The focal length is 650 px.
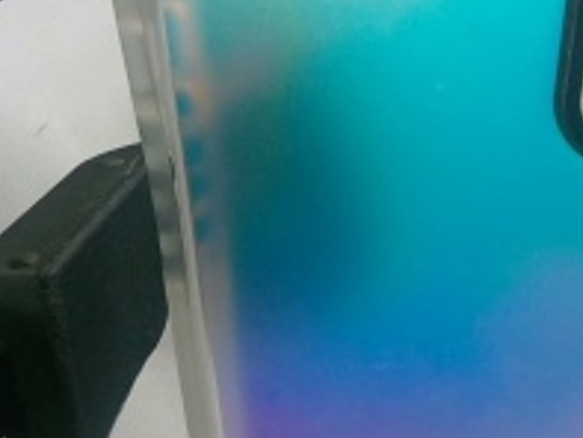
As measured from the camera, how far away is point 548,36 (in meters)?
0.061

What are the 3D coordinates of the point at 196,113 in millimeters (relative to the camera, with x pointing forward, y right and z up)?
(71, -10, 11)

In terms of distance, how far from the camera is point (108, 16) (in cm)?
39.6

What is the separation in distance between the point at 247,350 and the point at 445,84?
45mm

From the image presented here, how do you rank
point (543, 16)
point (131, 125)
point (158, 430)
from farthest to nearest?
point (131, 125), point (158, 430), point (543, 16)

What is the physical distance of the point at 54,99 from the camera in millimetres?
357

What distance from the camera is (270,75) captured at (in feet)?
0.221

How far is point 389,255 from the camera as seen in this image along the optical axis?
0.249 ft

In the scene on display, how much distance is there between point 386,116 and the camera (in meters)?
0.068

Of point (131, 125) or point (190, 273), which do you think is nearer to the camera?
point (190, 273)

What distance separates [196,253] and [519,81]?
1.69 inches

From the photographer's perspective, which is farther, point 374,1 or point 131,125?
point 131,125

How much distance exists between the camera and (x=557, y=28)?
2.38 inches

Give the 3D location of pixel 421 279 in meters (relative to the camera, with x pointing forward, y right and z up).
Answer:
(0.077, 0.016, -0.007)

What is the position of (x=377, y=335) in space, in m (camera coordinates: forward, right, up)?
(0.083, 0.011, -0.015)

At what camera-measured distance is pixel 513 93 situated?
0.211 ft

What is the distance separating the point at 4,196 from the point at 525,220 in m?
0.296

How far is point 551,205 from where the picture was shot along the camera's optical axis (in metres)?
0.069

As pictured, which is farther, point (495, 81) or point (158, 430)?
point (158, 430)

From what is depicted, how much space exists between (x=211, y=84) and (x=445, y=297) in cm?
3.7

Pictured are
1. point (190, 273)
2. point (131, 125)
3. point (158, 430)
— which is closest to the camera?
point (190, 273)

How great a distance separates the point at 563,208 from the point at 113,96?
0.305 metres
